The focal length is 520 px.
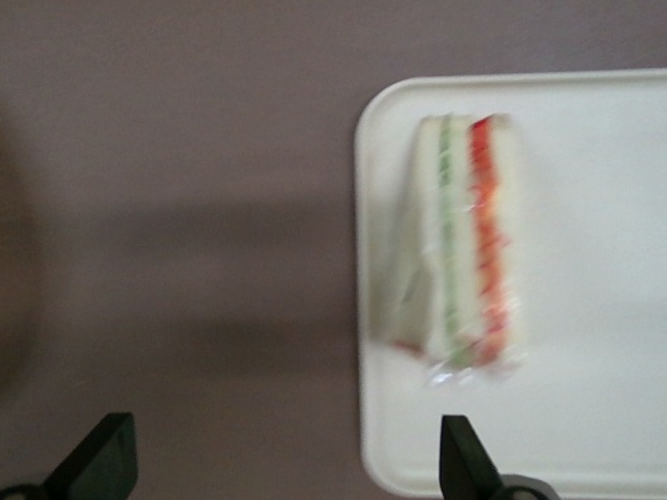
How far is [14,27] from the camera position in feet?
1.005

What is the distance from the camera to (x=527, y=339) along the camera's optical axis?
1.067ft

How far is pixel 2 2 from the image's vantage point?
0.304 m

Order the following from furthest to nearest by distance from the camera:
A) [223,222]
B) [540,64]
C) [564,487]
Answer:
[564,487] > [223,222] > [540,64]

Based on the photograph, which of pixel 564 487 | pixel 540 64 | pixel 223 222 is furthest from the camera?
pixel 564 487

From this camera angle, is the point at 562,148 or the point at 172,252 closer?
the point at 562,148

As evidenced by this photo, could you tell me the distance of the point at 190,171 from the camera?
31.8 centimetres

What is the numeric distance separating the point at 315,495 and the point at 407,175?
0.756 feet

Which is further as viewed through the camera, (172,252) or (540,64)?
(172,252)

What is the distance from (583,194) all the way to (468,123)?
0.265 ft

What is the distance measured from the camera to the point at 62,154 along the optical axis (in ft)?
1.052

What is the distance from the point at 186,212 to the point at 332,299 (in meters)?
0.107

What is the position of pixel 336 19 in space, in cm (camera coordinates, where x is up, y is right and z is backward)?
(13.0, 0.2, -29.3)

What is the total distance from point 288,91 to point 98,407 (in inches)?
9.93

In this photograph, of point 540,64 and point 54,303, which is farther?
point 54,303

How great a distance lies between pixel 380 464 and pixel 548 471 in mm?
112

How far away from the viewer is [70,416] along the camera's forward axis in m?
0.362

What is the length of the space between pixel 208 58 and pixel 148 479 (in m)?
0.292

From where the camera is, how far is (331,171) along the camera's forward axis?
31.1cm

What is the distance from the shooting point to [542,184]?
0.305 m

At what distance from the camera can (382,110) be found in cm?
30.0

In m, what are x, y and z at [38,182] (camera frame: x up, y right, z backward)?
(0.043, -0.187, -0.326)

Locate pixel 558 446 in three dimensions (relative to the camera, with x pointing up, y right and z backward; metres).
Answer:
(-0.129, 0.148, -0.338)
